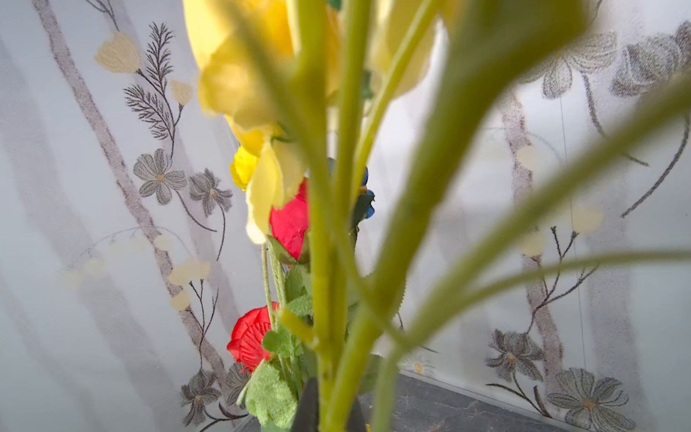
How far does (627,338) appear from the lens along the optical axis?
44.2 cm

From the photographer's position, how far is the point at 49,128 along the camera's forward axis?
0.485 metres

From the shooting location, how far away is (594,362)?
47.5 cm

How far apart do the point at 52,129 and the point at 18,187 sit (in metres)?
0.100

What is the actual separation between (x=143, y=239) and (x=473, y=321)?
0.628 m

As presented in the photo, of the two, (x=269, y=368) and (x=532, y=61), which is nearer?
(x=532, y=61)

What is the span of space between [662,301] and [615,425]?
0.654 feet

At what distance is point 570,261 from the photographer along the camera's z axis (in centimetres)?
45.6

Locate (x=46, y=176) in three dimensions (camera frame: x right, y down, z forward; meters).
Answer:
(-0.490, -0.061, 0.480)

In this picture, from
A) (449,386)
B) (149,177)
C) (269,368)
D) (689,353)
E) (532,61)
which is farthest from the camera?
(449,386)

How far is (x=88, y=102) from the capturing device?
1.720ft

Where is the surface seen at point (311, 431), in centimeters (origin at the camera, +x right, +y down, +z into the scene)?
(-0.8, 4.6, 7.1)

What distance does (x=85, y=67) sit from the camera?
0.522 m

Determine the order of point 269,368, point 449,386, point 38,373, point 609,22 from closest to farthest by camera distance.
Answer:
1. point 269,368
2. point 609,22
3. point 38,373
4. point 449,386

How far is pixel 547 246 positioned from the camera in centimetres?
46.7

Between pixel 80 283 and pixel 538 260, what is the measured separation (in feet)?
2.414

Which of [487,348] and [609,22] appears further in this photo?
[487,348]

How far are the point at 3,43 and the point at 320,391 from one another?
0.698 m

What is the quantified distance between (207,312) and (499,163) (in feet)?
2.027

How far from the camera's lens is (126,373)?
21.60 inches

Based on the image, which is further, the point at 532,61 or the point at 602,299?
the point at 602,299

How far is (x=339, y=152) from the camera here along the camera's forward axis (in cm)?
6.7

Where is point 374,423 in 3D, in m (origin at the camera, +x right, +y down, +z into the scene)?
(0.036, 0.255, 0.413)
